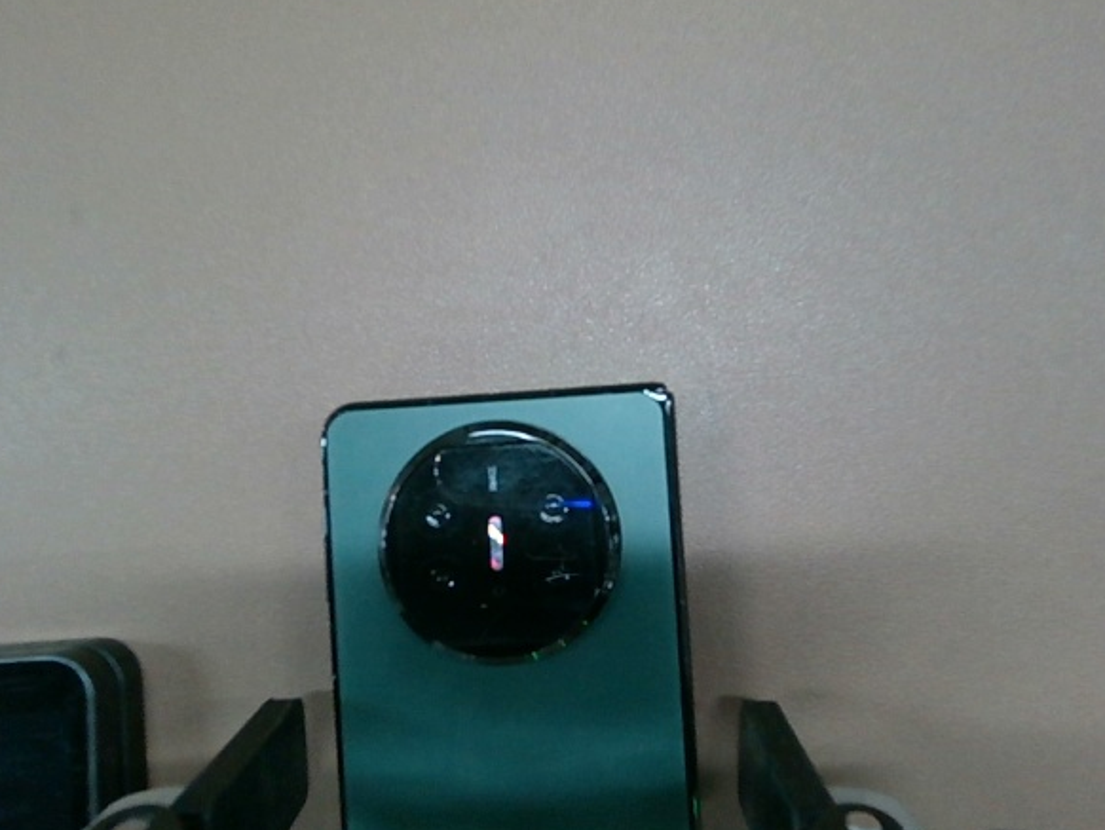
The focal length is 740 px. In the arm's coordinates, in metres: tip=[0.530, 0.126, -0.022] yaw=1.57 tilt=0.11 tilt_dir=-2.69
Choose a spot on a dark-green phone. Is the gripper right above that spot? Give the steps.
Dark-green phone: pixel (509, 737)
Spot straight below the gripper: (523, 717)
Error right in the image ≈ 0.000 m
Error up in the image ≈ 0.006 m, ignoring height (the point only appears below the landing spot because of the viewpoint)
Image right, in the arm's axes = (cos(yaw), sin(yaw)) = (cos(1.57), sin(1.57)) = (0.001, 1.000)
Image up, in the arm's axes = (-sin(yaw), cos(yaw)) = (-1.000, 0.001)
Move = error right · image right + error up · image up = 0.000 · (0.001, 1.000) + 0.006 · (-1.000, 0.001) = (-0.006, 0.000) m
Target = tip + move = (0.530, 0.126) + (-0.006, 0.000) = (0.524, 0.126) m
Length of the move = √((-0.006)² + 0.000²) = 0.006 m
Lined up (within 0.02 m)? 0.006 < 0.02, so yes
